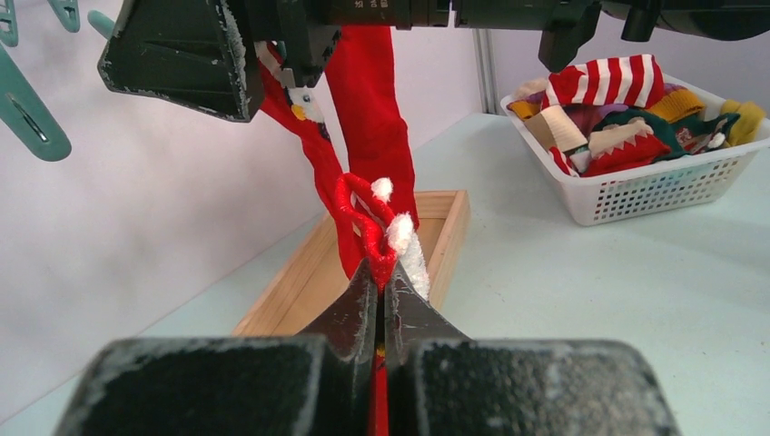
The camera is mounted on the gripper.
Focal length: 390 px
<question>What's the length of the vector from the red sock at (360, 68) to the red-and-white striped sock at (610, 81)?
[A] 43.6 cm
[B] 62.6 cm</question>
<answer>[A] 43.6 cm</answer>
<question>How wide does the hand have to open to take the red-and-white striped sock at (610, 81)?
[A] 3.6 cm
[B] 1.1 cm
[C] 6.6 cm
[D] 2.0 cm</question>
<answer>[C] 6.6 cm</answer>
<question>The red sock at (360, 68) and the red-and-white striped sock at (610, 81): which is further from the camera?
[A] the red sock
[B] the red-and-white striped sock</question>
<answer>[B] the red-and-white striped sock</answer>
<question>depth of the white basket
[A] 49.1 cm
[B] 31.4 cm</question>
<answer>[A] 49.1 cm</answer>
